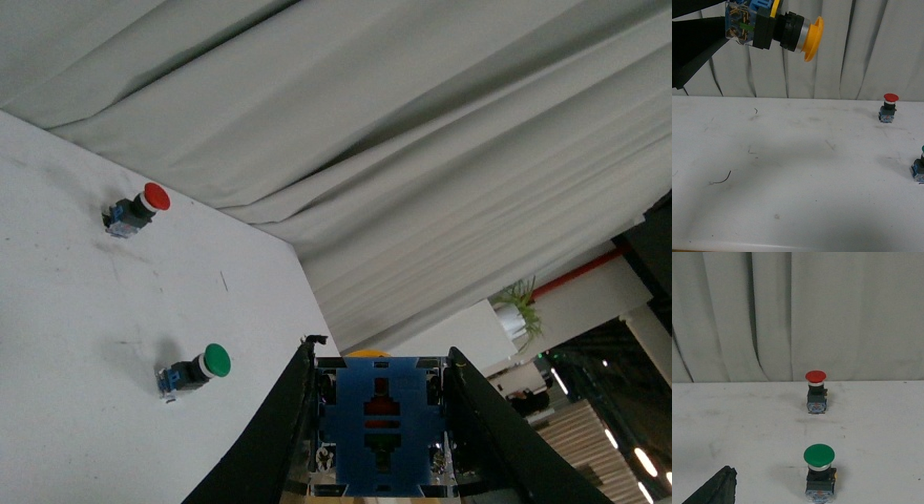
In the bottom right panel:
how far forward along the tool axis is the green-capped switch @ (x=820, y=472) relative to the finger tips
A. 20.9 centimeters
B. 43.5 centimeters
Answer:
A
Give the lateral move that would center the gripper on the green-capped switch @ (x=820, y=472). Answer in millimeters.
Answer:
16 millimeters to the left
